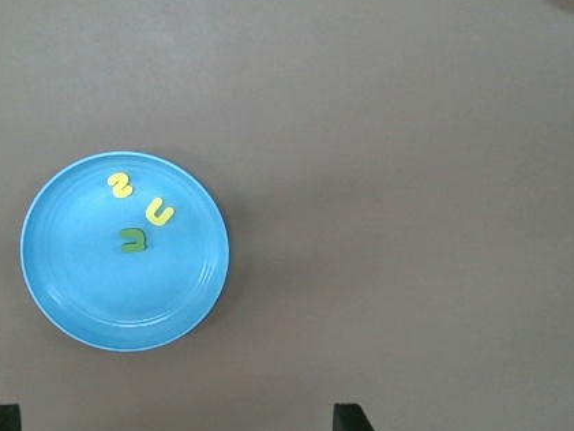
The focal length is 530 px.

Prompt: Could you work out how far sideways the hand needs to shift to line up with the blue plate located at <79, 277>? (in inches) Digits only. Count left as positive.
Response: 4.8

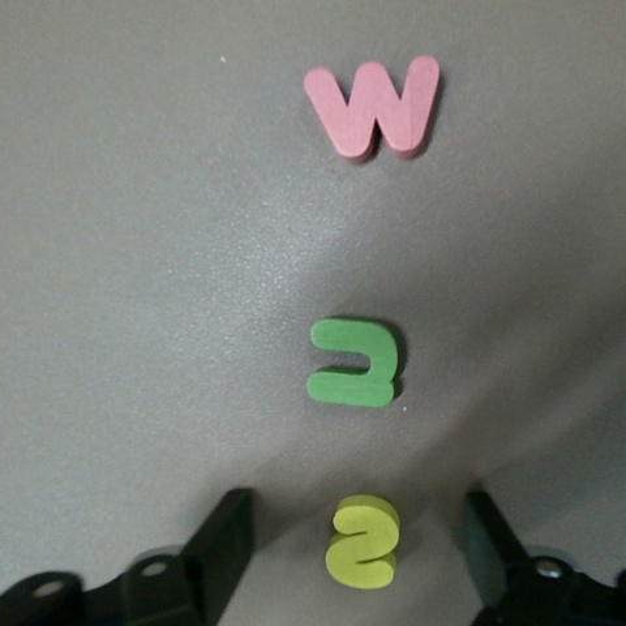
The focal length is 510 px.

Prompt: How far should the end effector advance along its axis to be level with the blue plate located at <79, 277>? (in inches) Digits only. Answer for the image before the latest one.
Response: 14.1

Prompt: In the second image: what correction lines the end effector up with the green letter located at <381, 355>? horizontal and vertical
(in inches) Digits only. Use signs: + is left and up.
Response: -0.3, 2.2

